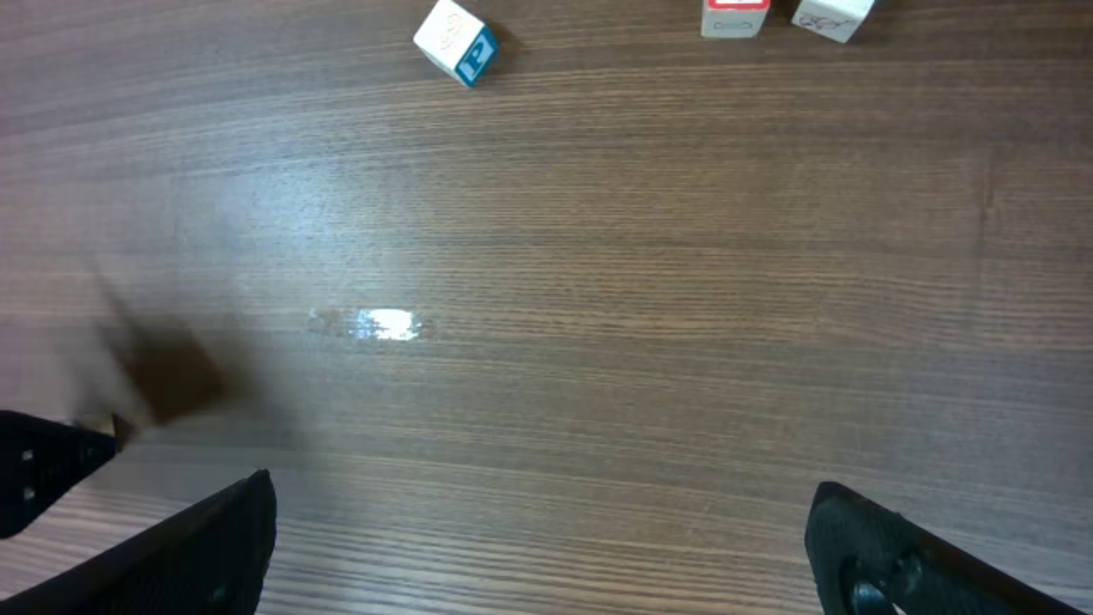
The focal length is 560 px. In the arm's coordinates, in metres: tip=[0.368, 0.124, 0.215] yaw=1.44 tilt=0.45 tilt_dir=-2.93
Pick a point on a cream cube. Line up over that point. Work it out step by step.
Cream cube: at (453, 36)
Where the gripper would land: (607, 365)
Error right in the picture ≈ -0.083 m
Error up in the picture ≈ 0.182 m
Picture right, in the arm's axes = (cos(yaw), sin(yaw)) = (cos(1.44), sin(1.44)) = (0.130, 0.991)
Picture up, in the arm's axes = (-sin(yaw), cos(yaw)) = (-0.991, 0.130)
Move = error right × picture right + error up × picture up = -0.083 × (0.130, 0.991) + 0.182 × (-0.991, 0.130) = (-0.191, -0.059) m
Goal = tip + move = (0.368, 0.124) + (-0.191, -0.059) = (0.177, 0.065) m
Distance to move = √((-0.191)² + (-0.059)²) = 0.200 m
Lined up to begin with (within 0.02 m)? 0.200 ≥ 0.02, so no
